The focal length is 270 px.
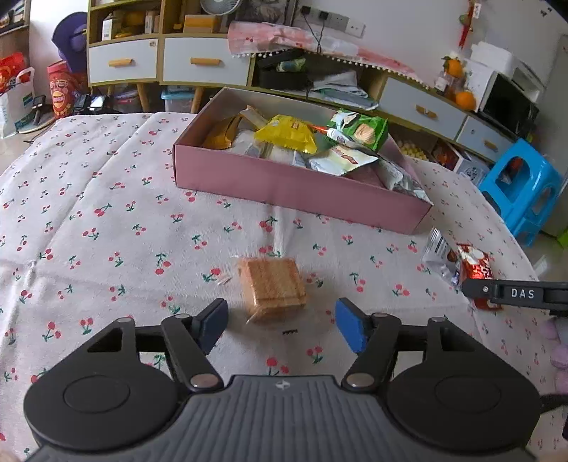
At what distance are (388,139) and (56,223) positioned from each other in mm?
416

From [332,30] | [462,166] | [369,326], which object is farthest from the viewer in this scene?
[462,166]

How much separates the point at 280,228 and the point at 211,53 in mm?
963

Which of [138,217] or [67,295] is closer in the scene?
[67,295]

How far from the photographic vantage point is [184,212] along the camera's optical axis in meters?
0.214

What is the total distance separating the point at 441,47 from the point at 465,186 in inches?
46.08

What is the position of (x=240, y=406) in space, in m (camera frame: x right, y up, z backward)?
(-0.009, -0.037, -0.050)

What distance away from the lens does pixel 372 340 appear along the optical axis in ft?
0.265

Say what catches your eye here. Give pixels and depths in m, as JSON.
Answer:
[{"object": "yellow bag", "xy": [288, 133], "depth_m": 0.262}, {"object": "cherry-print cloth", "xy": [107, 220], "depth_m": 0.191}, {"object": "green cookie packet", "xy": [360, 130], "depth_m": 0.285}]

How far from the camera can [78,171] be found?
0.227 meters

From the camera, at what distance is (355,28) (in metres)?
0.924

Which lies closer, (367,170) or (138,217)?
(138,217)

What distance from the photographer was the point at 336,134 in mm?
253

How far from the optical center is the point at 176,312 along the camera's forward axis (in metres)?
0.154

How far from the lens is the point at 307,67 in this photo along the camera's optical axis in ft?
3.111

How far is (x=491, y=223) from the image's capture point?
321mm

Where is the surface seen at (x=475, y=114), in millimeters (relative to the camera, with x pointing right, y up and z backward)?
(961, 629, -933)

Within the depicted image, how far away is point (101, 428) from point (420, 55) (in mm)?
1562
